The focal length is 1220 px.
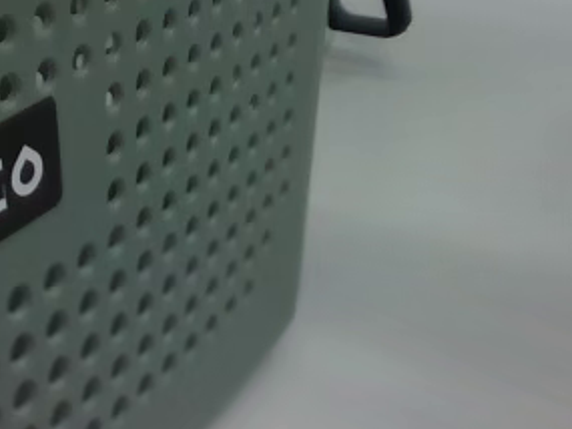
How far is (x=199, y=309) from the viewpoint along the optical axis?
28.7cm

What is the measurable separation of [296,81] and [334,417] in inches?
3.61

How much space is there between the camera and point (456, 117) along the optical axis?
21.41 inches

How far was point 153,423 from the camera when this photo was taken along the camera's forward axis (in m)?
0.281

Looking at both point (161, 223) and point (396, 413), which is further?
point (396, 413)

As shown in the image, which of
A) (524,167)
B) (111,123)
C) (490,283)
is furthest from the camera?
(524,167)

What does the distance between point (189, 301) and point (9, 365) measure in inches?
2.61

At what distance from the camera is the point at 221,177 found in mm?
280

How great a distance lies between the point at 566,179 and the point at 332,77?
0.141 metres

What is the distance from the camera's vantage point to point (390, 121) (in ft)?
1.752

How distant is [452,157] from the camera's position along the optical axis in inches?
19.79

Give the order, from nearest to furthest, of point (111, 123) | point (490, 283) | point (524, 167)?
1. point (111, 123)
2. point (490, 283)
3. point (524, 167)

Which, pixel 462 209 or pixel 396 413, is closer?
pixel 396 413

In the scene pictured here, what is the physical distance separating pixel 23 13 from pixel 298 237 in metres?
0.153

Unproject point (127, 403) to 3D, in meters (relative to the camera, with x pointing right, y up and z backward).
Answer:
(-0.034, -0.041, -0.266)

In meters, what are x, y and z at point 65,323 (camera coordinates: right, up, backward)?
(-0.043, -0.021, -0.235)

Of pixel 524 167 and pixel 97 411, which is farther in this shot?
pixel 524 167

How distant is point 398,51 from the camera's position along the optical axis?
0.628 metres

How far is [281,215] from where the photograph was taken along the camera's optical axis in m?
0.323

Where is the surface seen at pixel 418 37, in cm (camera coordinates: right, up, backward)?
(7.0, 9.4, -65.1)

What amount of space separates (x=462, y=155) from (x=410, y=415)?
0.191 metres

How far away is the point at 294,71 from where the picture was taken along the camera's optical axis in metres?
0.305

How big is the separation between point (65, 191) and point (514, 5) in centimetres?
53.9
